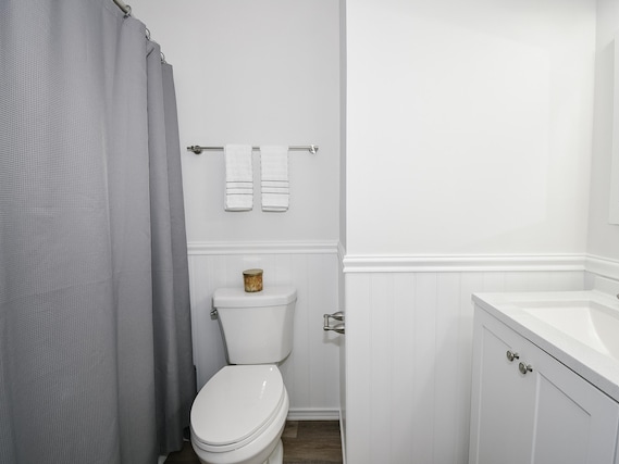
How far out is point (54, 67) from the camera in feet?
2.85

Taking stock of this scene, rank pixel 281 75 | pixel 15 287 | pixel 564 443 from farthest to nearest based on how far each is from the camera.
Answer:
pixel 281 75, pixel 15 287, pixel 564 443

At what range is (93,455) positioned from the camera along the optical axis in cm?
92

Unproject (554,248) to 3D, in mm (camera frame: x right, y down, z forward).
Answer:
(997, 66, 1145)

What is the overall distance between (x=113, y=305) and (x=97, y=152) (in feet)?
1.71

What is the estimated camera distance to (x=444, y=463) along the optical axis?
1.20 m

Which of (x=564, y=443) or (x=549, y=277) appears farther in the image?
(x=549, y=277)

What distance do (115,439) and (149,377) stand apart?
0.24 metres

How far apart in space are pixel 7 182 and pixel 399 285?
1.23 metres

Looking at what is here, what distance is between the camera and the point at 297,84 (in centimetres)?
159

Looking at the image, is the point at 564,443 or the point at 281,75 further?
the point at 281,75

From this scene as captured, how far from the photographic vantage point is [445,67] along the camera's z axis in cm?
110

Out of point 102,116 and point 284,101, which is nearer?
point 102,116

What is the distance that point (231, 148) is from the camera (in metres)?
1.55

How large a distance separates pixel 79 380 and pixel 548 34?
2011mm

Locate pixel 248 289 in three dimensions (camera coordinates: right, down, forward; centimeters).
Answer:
(-31, 30, 153)

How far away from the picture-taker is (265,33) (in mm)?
1576

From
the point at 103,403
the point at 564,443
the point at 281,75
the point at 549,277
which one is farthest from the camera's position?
the point at 281,75

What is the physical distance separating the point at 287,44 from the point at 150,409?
1.85m

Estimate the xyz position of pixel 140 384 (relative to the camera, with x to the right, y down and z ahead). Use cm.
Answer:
(-66, 60, 118)

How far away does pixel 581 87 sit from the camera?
3.59ft

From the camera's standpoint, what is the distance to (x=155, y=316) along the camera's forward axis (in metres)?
1.39

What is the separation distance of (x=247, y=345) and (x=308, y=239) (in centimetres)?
63
